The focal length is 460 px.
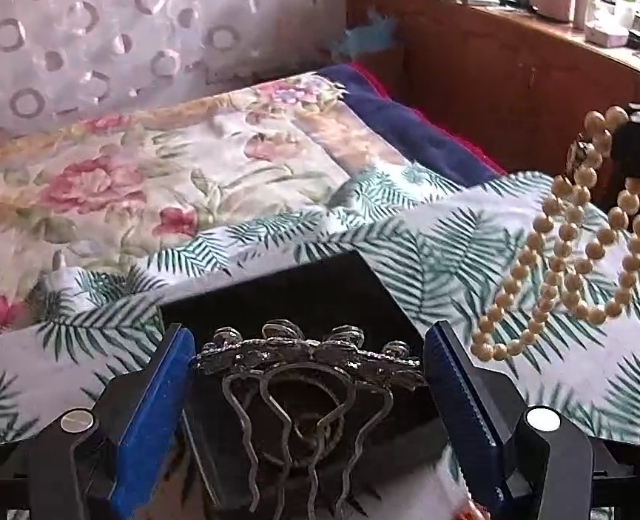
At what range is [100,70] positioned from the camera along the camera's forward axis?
1.679 meters

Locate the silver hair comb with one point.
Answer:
(305, 379)

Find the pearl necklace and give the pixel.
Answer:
[564,253]

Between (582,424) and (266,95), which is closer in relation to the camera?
(582,424)

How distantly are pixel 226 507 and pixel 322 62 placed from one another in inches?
88.08

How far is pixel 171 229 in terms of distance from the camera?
2.732ft

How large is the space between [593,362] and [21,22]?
2.050 m

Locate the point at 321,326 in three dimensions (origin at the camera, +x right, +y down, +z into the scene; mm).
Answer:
(1, 44, 298)

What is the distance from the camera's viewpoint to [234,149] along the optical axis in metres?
1.082

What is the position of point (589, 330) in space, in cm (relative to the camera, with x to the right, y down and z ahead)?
(20.3, 5.7, 29.9)

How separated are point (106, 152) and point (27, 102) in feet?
3.056

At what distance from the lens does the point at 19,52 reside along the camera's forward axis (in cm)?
143.7

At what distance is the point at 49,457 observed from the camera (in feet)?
0.215

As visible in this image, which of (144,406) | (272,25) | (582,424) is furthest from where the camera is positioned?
(272,25)

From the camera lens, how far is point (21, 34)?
139.6cm

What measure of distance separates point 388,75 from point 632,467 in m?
1.935

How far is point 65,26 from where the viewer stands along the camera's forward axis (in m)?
1.479

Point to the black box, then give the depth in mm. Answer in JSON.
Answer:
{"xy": [290, 305], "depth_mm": 282}

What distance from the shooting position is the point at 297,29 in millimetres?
1966

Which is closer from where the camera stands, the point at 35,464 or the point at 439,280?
the point at 35,464
